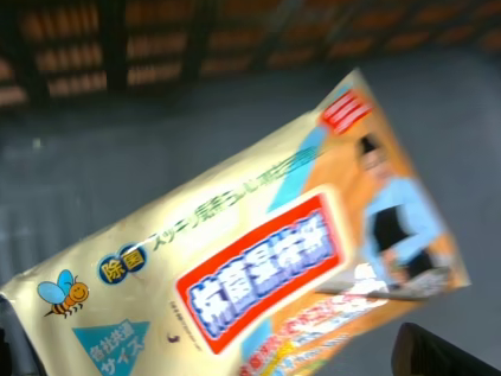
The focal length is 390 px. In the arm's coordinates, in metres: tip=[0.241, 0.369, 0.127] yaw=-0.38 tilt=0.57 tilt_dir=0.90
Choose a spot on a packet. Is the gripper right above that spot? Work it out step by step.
Packet: pixel (190, 313)
Spot straight below the gripper: (170, 302)
Error right in the picture ≈ 0.009 m
Error up in the picture ≈ -0.005 m
Picture right, in the arm's axes = (cos(yaw), sin(yaw)) = (cos(-0.38), sin(-0.38)) = (0.929, -0.371)
Picture up, in the arm's axes = (-sin(yaw), cos(yaw)) = (0.371, 0.929)
Move = error right * picture right + error up * picture up = 0.009 * (0.929, -0.371) + (-0.005) * (0.371, 0.929) = (0.007, -0.008) m
Target = tip + move = (0.241, 0.369) + (0.007, -0.008) = (0.248, 0.361) m
Length of the move = sqrt(0.007^2 + (-0.008)^2) = 0.011 m
Lined up (within 0.02 m)? 0.011 < 0.02, so yes
